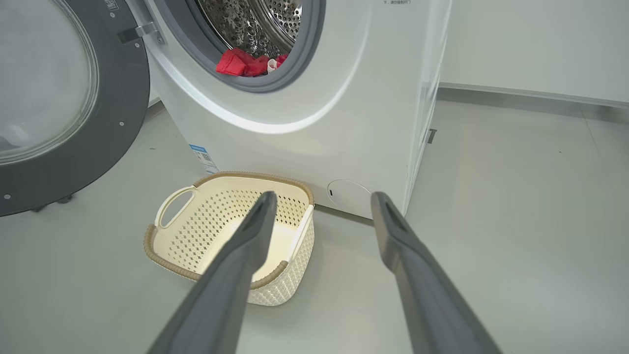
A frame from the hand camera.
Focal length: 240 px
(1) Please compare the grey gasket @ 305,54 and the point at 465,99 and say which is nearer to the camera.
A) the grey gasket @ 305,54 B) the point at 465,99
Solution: A) the grey gasket @ 305,54
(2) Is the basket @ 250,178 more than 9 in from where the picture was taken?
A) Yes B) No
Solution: A) Yes
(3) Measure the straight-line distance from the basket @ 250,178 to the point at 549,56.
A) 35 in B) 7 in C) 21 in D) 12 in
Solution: A) 35 in
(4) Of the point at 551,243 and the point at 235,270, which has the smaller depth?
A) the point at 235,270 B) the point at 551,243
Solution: A) the point at 235,270
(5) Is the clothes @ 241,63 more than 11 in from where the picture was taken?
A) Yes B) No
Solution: A) Yes
